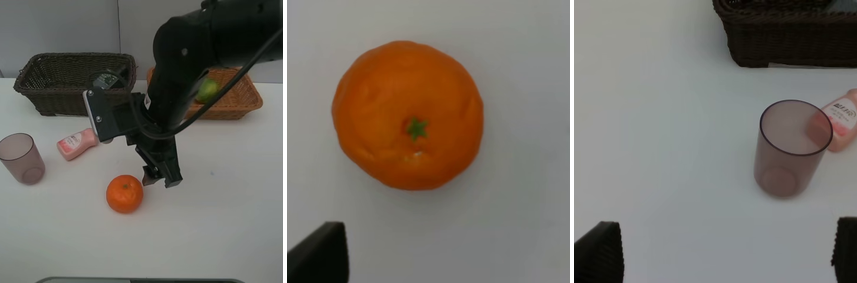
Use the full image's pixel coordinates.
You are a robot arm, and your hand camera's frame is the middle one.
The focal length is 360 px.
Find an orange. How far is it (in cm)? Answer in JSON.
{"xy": [408, 114], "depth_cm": 15.1}
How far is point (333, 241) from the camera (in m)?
0.107
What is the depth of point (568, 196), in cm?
23.2
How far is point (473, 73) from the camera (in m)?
0.204
